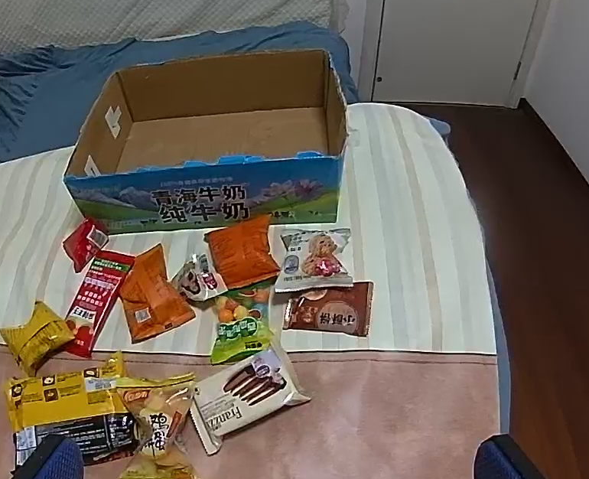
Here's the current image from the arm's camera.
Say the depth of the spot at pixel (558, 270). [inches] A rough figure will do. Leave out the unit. 61
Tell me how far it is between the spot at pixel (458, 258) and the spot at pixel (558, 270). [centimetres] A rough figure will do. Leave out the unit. 137
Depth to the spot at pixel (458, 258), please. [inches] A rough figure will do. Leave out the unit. 18
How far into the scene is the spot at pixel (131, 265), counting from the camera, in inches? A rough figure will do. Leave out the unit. 18
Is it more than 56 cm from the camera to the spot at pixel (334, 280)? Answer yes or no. no
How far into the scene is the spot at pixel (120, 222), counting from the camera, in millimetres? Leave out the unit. 471
